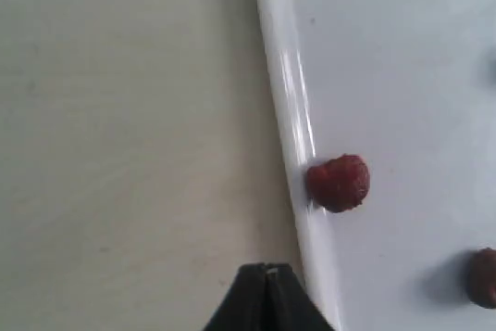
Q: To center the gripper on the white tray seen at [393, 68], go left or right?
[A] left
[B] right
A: B
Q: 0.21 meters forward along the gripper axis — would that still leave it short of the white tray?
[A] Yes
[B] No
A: B
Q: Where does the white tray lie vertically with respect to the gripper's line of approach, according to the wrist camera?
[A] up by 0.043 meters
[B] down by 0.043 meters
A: A
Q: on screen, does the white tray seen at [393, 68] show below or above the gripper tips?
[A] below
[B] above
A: B
